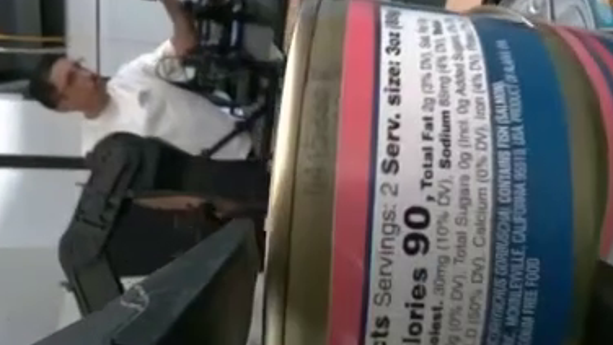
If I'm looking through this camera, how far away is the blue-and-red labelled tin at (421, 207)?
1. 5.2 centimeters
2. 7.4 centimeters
2

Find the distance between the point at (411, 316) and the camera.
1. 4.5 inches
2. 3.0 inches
2

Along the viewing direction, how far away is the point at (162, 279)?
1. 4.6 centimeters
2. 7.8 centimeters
2

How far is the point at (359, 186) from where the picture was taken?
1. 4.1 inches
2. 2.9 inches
2

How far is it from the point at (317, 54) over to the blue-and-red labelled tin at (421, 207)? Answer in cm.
2.9 centimeters

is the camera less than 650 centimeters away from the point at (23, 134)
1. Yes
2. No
1

